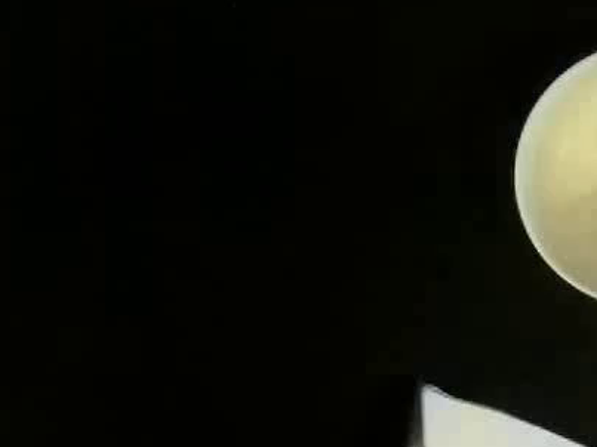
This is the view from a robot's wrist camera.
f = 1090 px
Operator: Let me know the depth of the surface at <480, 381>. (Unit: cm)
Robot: 55 centimeters
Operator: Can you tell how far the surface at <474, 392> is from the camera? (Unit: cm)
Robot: 56 centimeters
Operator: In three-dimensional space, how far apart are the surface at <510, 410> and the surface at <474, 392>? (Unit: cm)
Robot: 2 centimeters
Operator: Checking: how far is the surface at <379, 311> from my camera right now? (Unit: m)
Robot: 0.56 meters
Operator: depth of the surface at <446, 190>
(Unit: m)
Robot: 0.53 meters
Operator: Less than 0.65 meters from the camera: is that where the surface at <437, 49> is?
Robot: Yes
